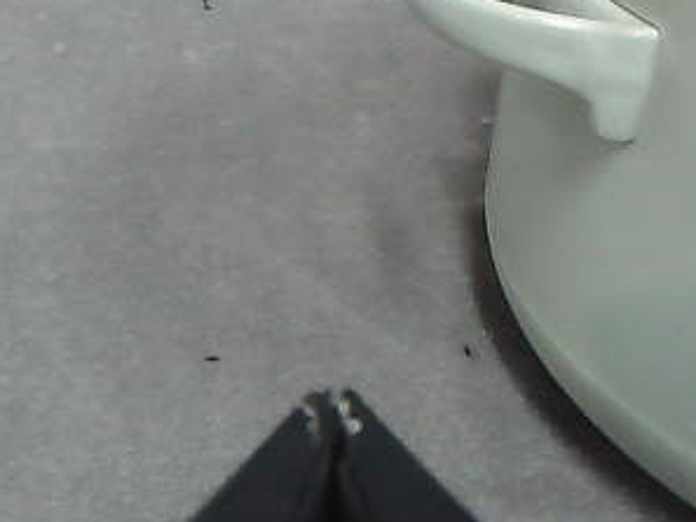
please estimate depth for the point at column 76, row 55
Give it in cm. Number only. Answer: 45.3
The point at column 669, row 132 — depth, in cm? Number only. Answer: 20.5
How far is the point at column 312, row 155 located from the point at column 483, row 396, in cm? Number only. Answer: 13.3
